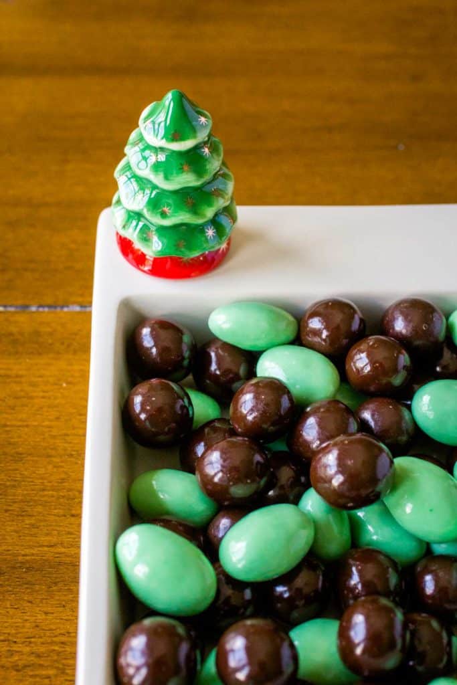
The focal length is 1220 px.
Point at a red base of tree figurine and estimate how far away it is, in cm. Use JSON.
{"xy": [172, 262], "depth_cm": 35.7}
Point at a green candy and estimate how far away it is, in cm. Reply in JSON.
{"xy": [165, 570], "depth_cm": 30.0}
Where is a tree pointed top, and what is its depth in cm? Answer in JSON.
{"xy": [174, 122], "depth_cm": 33.0}
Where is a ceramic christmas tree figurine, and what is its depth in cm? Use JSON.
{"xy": [174, 192], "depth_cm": 34.1}
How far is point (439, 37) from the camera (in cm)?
47.7
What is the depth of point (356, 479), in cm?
30.3
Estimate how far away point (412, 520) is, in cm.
31.2
